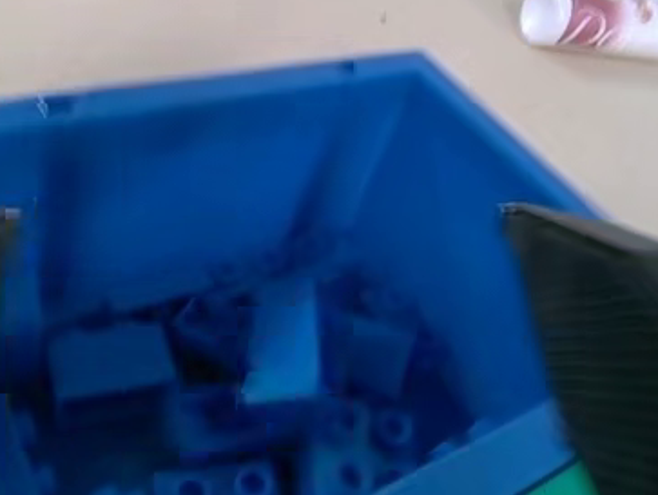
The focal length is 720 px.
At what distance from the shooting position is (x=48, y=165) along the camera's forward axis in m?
0.16

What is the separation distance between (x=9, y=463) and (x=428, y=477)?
0.317ft

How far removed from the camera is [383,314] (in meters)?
0.24

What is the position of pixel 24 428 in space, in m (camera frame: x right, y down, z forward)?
(-0.078, 0.047, 0.178)

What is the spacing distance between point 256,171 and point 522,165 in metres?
0.08

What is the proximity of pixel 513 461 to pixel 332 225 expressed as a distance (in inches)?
4.81

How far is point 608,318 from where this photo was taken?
8.1cm

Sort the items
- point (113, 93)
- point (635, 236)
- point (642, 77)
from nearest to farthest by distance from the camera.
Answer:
point (635, 236) < point (113, 93) < point (642, 77)

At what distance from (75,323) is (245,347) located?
0.05 meters

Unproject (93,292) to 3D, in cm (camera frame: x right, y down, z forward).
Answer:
(-6.9, 1.3, 20.4)

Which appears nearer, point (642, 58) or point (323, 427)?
point (323, 427)

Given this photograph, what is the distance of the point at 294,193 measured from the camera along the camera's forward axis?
22.8 centimetres

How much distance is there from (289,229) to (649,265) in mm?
167

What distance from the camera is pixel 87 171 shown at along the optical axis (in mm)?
173

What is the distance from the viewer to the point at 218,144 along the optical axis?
0.639 feet

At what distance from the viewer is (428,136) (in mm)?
232

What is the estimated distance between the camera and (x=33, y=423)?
0.18 metres

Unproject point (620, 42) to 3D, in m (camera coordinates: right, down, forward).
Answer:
(0.192, -0.137, 0.493)

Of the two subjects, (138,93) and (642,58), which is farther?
(642,58)

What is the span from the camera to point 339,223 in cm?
25.1

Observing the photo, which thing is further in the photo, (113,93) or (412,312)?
(412,312)

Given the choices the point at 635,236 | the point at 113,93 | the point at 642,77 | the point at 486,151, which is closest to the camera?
the point at 635,236

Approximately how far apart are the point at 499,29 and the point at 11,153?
1.328 feet
